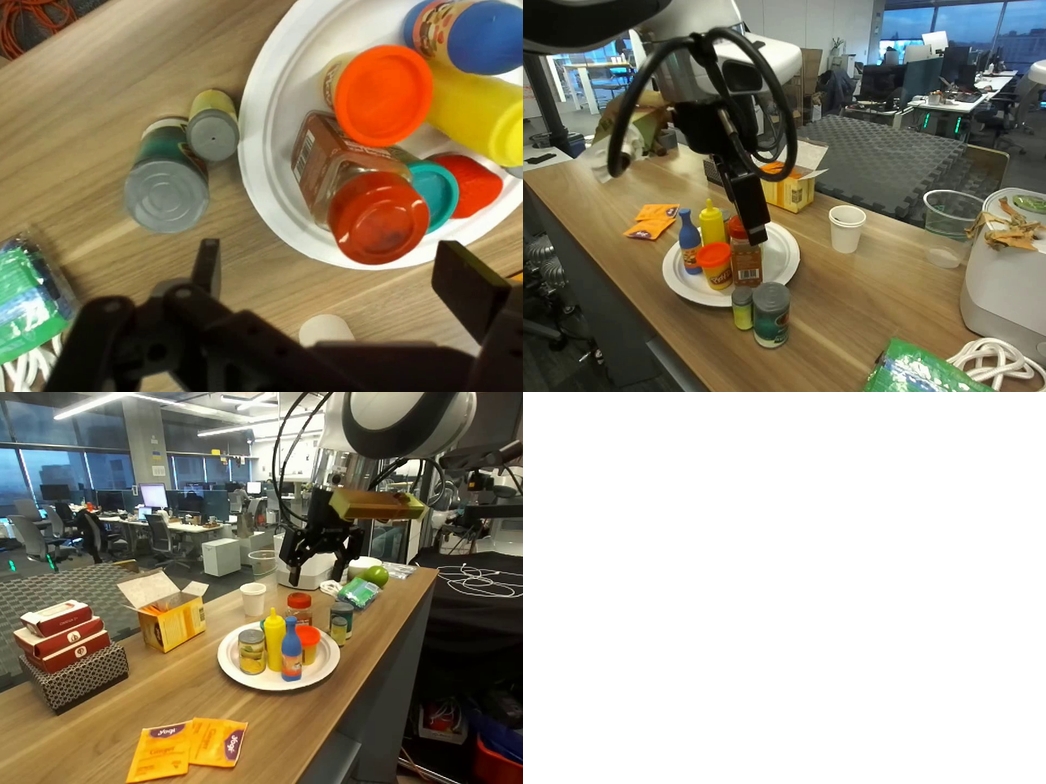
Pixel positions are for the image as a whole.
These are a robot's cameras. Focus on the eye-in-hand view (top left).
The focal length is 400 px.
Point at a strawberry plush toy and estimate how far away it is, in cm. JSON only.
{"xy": [478, 187], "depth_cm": 25.1}
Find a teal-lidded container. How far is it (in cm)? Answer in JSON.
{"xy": [436, 191], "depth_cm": 23.8}
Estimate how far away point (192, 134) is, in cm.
20.6
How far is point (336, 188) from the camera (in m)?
0.181
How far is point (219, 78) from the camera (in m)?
0.246
